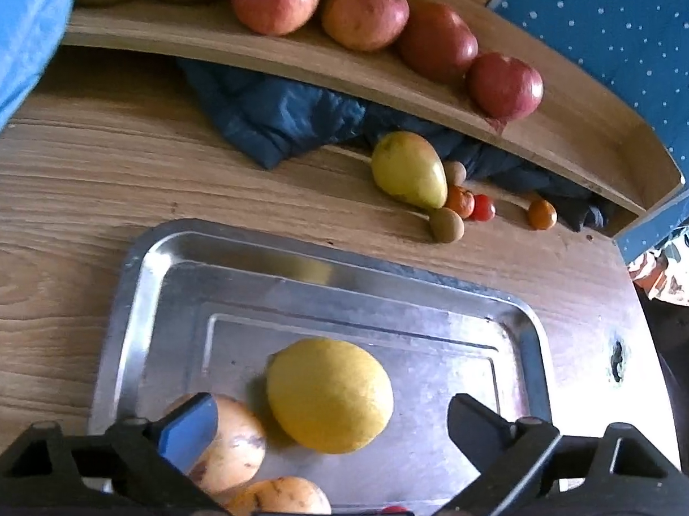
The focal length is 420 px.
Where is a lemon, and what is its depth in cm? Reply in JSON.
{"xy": [327, 389], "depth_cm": 18.3}
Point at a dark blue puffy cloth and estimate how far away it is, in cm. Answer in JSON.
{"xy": [273, 118], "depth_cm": 28.3}
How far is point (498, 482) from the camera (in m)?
0.068
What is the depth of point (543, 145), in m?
0.358
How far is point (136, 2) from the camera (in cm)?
23.4
